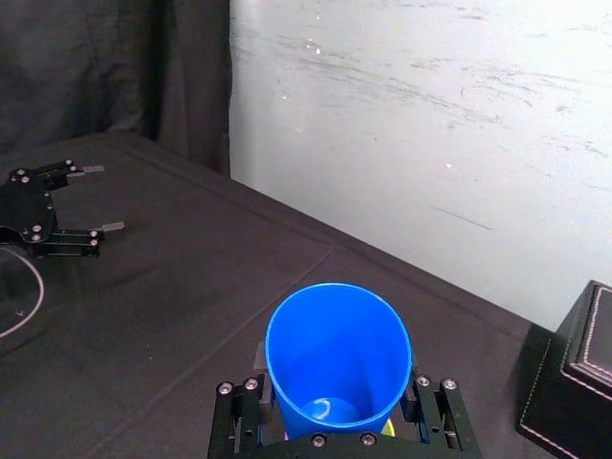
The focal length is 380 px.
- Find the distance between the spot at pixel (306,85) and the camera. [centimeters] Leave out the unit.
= 79.6
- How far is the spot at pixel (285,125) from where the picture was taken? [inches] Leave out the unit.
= 34.5
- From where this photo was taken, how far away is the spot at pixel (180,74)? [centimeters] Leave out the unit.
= 77.7
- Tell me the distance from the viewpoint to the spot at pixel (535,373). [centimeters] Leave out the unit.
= 37.3
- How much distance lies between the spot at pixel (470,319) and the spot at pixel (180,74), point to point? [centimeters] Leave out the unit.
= 71.7
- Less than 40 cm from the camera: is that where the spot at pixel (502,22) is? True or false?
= False.
